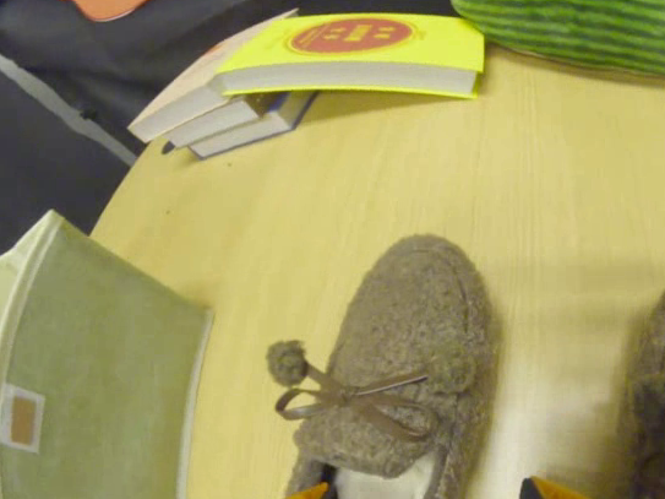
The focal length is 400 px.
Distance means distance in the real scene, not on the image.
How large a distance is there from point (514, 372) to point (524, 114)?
10.43 inches

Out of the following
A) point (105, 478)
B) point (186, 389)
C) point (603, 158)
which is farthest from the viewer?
point (186, 389)

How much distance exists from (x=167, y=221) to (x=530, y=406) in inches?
19.16

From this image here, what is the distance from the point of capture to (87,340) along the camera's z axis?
0.783 ft

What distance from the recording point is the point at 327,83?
1.257 ft

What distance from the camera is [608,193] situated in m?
0.23

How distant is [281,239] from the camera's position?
0.36 meters

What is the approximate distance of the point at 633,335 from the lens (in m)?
0.17

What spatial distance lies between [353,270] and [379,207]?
0.216 feet

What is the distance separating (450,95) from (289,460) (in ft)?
1.27

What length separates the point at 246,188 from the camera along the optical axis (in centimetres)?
44.5

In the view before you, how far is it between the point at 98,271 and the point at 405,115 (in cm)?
31.9

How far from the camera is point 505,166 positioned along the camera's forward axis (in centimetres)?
28.9

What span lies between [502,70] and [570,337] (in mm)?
352

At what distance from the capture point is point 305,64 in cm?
37.5

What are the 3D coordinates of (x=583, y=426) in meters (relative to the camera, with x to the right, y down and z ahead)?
(0.126, 0.099, 0.156)

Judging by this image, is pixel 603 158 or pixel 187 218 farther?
pixel 187 218

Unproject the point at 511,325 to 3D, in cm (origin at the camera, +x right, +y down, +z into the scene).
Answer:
(10.2, 4.8, 21.1)

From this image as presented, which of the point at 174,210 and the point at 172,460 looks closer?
the point at 172,460

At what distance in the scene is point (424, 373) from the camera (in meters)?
0.15

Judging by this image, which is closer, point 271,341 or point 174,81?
point 271,341

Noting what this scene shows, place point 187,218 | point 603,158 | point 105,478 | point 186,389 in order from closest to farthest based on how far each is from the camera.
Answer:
1. point 105,478
2. point 603,158
3. point 186,389
4. point 187,218

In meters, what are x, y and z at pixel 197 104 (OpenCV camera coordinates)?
(-0.162, -0.198, 0.422)
